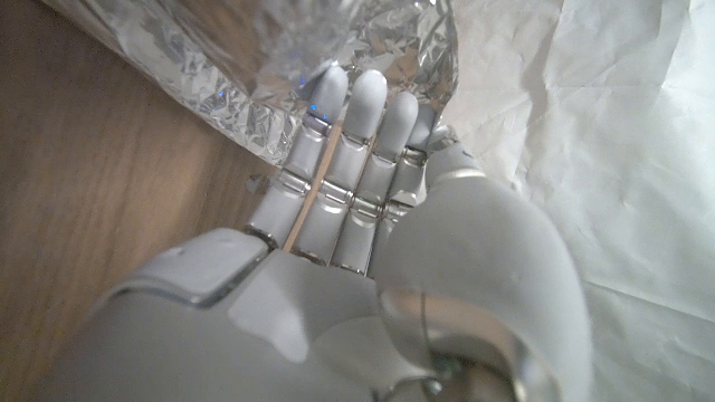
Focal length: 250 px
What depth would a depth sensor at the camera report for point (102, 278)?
approx. 0.144 meters
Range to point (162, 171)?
approx. 0.158 meters
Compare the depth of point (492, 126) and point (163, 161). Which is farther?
point (492, 126)
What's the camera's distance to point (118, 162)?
approx. 0.138 meters
